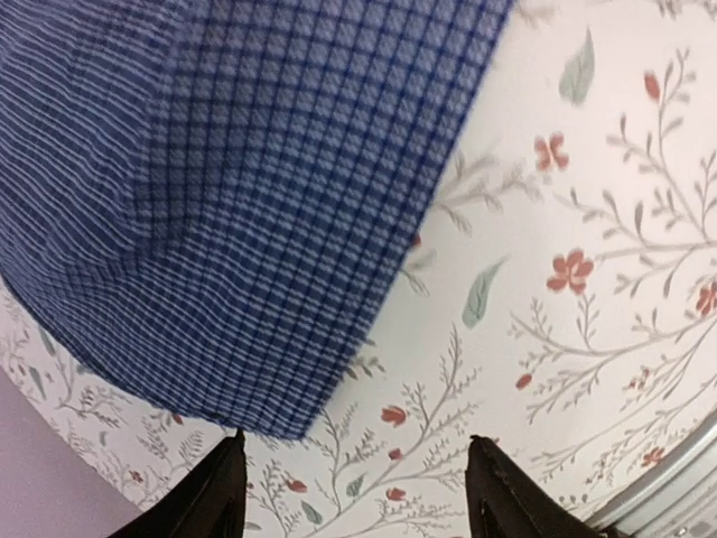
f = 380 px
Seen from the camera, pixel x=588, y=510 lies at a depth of 6.4 inches.
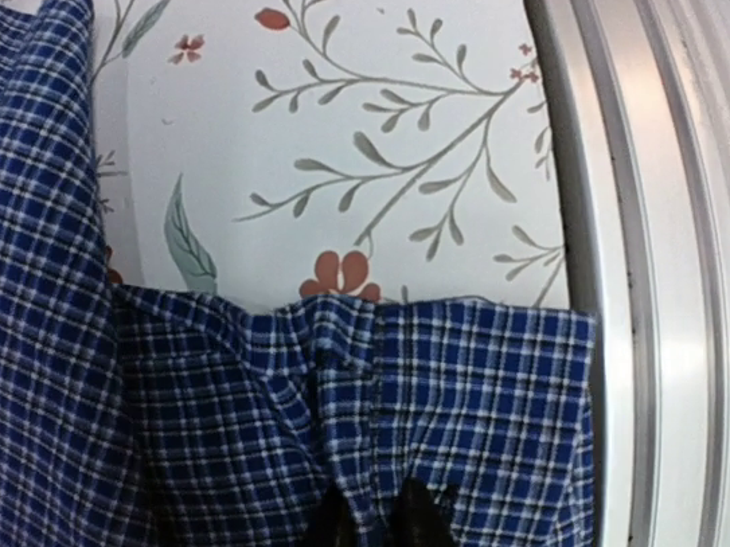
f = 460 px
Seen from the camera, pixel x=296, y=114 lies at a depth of 4.4 inches.
